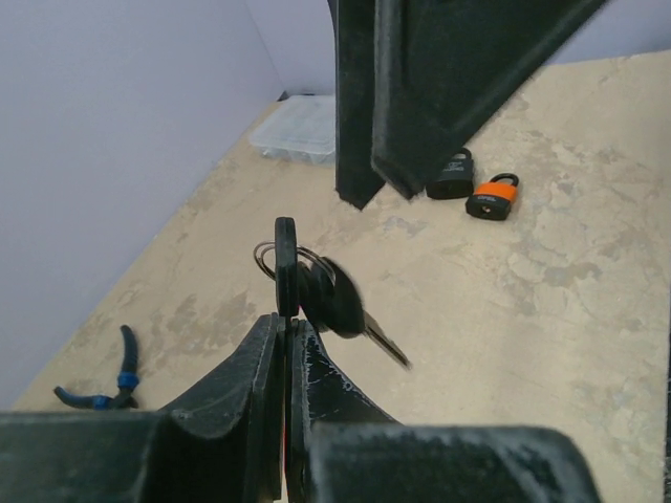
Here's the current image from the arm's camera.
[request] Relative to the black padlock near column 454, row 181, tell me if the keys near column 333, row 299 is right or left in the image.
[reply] Left
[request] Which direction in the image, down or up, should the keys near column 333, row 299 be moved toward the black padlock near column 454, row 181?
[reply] Up
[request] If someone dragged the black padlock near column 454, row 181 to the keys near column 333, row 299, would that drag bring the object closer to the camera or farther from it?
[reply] Closer
